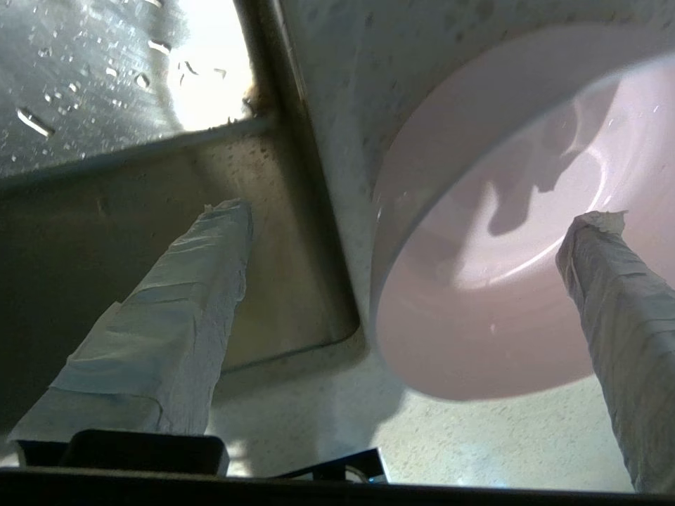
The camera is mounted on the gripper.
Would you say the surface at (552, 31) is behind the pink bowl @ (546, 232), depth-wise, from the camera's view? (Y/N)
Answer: N.
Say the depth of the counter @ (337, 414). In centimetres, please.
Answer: Maybe 24.3 cm.
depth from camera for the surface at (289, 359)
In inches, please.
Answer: Roughly 8.8 in from the viewpoint.
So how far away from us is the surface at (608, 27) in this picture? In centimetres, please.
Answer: Roughly 11.5 cm.
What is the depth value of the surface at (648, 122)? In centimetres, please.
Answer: It's 13.9 cm away.
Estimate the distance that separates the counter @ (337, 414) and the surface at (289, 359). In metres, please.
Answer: I get 0.046 m.
